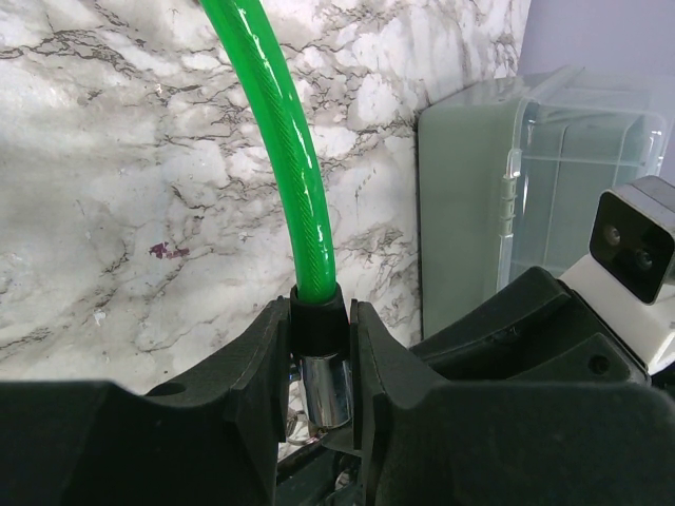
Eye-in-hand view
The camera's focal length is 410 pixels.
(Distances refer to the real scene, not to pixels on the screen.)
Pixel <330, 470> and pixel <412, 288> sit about 9.2 inches from each other.
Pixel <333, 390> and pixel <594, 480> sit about 4.8 inches from each other.
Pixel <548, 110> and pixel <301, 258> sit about 12.9 inches from each other.
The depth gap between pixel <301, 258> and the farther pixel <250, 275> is 6.9 inches.
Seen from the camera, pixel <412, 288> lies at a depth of 20.7 inches.
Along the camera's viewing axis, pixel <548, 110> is 14.0 inches out.
